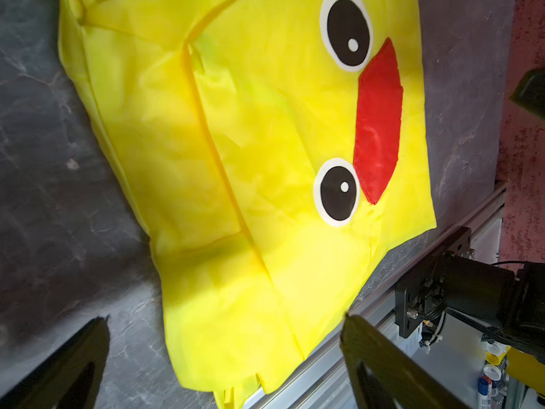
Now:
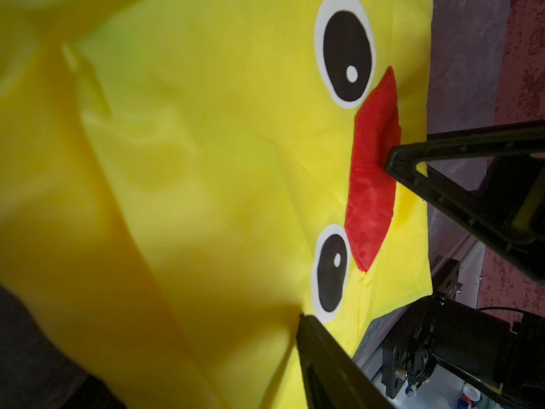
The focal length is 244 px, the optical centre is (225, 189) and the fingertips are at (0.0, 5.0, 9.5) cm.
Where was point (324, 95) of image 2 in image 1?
[330, 62]
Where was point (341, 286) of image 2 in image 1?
[350, 209]
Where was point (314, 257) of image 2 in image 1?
[318, 175]
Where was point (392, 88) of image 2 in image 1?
[391, 55]
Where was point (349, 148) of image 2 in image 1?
[354, 103]
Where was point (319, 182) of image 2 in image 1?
[326, 125]
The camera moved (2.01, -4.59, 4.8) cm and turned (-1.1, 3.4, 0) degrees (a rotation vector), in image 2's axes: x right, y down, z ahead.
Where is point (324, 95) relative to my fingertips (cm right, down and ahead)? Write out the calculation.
Match in image 1: (330, 62)
Lens distortion: small, but non-square pixels can throw off triangulation
Depth by eye ≈ 10.9 cm
Right of the camera ≈ 4.4 cm
Down from the camera ≈ -4.0 cm
Offset = (right, down, depth) − fingertips = (4.4, -4.0, 10.9) − (0.0, 5.0, 9.5) = (4.4, -9.0, 1.4) cm
Between the fingers? no
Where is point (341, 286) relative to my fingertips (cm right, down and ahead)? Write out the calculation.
Match in image 1: (350, 209)
Lens distortion: small
Corrected for the turn = (350, 209) rotated by (1.1, -3.4, 0) degrees = (332, 204)
Disparity in y = 204 − 286 = -82 px
Pixels from centre = 204 − 189 = 15 px
Depth = (focal length × move down − pixels from centre × move ahead) ÷ disparity = (244 × (-4.59) − 15 × 4.8) ÷ (-82) = (-1119.96 − 72) ÷ (-82) = -1191.96 ÷ (-82) = 14.5 cm
Right of the camera ≈ 6.9 cm
Down from the camera ≈ 5.4 cm
Offset = (right, down, depth) − fingertips = (6.9, 5.4, 14.5) − (0.0, 5.0, 9.5) = (6.9, 0.4, 5.0) cm
Between the fingers? no
